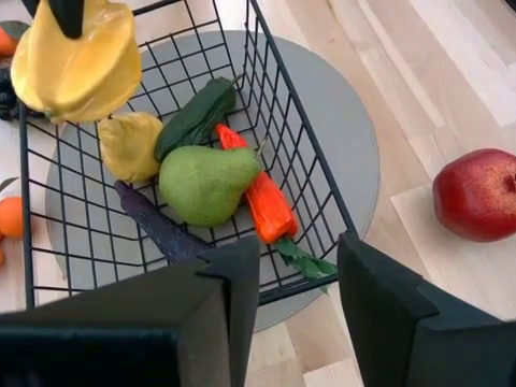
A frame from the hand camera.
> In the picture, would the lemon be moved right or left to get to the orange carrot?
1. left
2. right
2. right
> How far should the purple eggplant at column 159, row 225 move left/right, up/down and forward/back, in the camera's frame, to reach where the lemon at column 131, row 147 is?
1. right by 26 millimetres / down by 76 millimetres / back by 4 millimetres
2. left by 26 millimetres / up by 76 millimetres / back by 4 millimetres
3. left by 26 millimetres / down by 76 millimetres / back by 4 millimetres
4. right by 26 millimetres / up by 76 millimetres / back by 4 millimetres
2. left by 26 millimetres / up by 76 millimetres / back by 4 millimetres
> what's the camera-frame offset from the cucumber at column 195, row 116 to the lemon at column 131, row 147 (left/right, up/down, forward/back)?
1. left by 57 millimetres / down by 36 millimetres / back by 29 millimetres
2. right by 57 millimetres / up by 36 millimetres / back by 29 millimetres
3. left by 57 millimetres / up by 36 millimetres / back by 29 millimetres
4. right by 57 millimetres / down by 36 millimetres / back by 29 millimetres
1. left by 57 millimetres / down by 36 millimetres / back by 29 millimetres
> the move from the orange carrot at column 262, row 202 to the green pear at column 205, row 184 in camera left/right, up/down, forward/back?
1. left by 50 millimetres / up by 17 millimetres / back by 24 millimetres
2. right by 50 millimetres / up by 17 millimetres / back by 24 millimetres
1. left by 50 millimetres / up by 17 millimetres / back by 24 millimetres
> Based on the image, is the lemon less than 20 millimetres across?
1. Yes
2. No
2. No
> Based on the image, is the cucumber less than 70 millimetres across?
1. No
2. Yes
2. Yes
